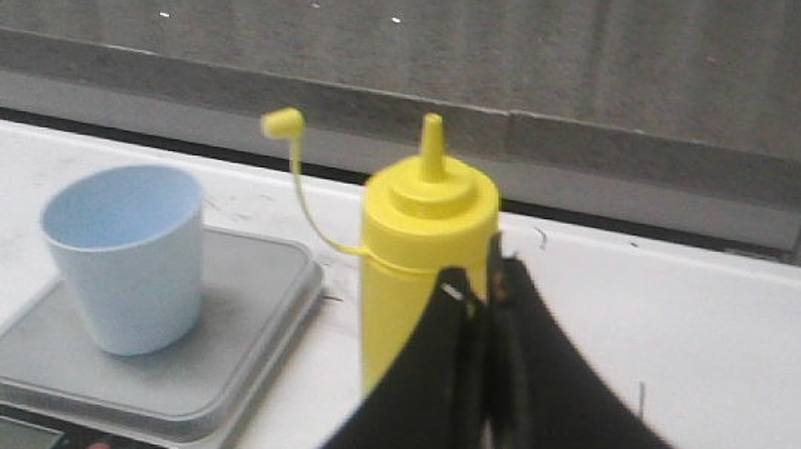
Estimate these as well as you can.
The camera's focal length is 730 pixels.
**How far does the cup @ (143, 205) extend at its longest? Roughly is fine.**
roughly 4 in

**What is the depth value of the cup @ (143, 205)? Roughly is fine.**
roughly 16 in

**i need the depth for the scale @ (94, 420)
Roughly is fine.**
roughly 15 in

